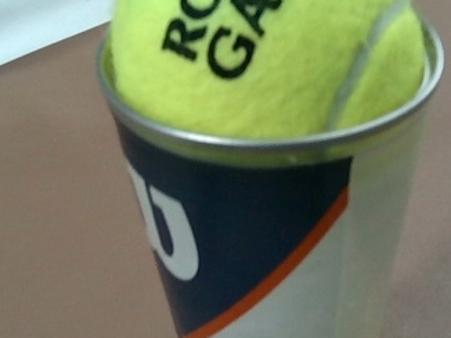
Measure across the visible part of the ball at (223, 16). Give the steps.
Physical size ≈ 6.2 cm
Opposite edges: (112, 16), (414, 16)
Size in pixels = 414 - 112 = 302 px
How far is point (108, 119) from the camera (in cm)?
44.8
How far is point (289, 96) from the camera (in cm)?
9.9
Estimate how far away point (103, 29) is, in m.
0.558
